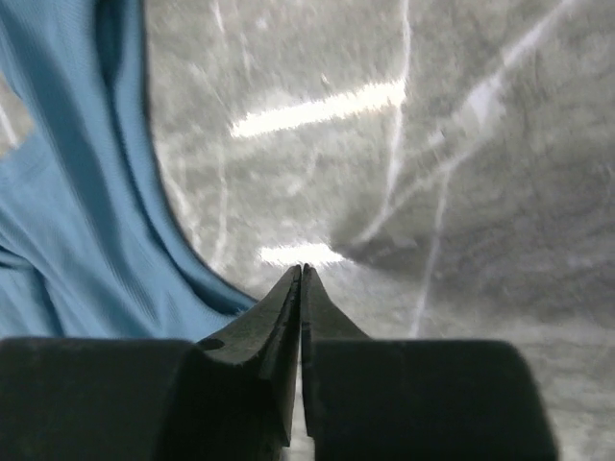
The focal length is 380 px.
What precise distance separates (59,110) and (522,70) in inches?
8.05

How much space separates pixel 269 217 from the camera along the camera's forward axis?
0.561 ft

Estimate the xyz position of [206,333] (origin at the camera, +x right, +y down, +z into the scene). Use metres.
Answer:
(-0.060, 0.058, 0.209)

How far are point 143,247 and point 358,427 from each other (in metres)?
0.207

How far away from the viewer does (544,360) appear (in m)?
0.140

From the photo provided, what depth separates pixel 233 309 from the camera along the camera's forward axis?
0.197m

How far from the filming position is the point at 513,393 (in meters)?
0.031

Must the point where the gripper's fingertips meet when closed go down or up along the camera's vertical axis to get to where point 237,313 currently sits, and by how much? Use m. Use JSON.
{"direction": "down", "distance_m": 0.025}

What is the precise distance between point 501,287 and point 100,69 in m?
0.198

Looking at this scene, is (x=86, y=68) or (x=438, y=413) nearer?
(x=438, y=413)

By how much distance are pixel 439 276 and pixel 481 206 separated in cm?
3.2

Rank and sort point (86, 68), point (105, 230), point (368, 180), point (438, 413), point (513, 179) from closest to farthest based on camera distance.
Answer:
point (438, 413) → point (513, 179) → point (368, 180) → point (86, 68) → point (105, 230)

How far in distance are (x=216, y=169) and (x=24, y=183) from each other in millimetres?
151

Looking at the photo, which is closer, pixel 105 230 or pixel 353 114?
pixel 353 114

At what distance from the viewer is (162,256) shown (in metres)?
0.207

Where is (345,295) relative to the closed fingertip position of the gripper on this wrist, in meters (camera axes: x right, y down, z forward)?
(0.019, 0.011, 0.019)

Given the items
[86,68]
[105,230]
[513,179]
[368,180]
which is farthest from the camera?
[105,230]

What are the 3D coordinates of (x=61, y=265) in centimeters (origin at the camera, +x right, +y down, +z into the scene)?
(-16.5, 2.4, 24.5)

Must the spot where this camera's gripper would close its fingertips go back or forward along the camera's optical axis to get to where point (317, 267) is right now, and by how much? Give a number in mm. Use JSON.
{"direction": "forward", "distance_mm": 20}

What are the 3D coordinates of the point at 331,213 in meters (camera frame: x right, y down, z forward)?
(0.007, -0.006, 0.157)

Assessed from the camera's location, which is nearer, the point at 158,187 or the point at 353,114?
the point at 353,114

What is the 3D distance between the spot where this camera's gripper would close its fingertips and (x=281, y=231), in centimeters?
2.9

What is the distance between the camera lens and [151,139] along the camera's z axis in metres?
0.186

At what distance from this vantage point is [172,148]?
182 mm

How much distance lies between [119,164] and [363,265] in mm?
135

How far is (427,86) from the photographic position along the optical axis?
12.7cm

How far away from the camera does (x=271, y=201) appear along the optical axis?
16.8 cm
